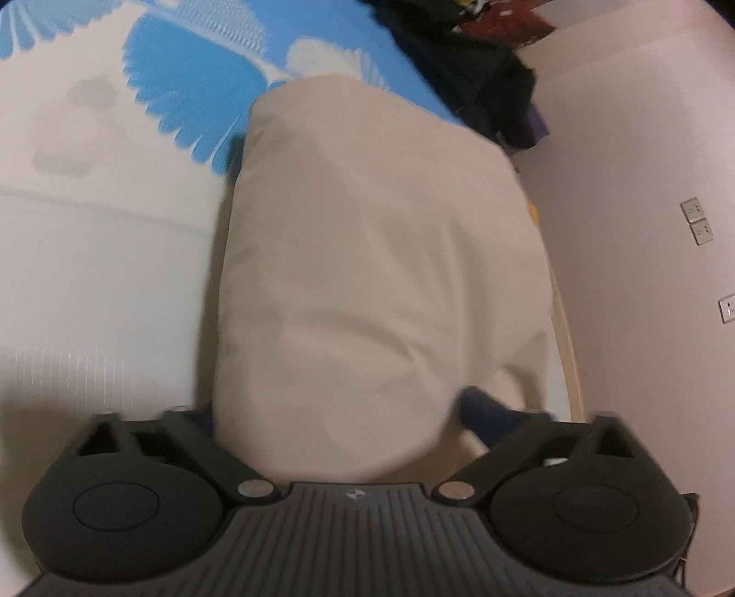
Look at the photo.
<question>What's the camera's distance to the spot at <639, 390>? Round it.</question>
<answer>32 inches</answer>
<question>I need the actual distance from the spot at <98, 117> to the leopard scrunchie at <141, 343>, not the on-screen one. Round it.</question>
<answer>There isn't a leopard scrunchie in this view.</answer>
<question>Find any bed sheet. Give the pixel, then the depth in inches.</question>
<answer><100, 275>, 5 inches</answer>
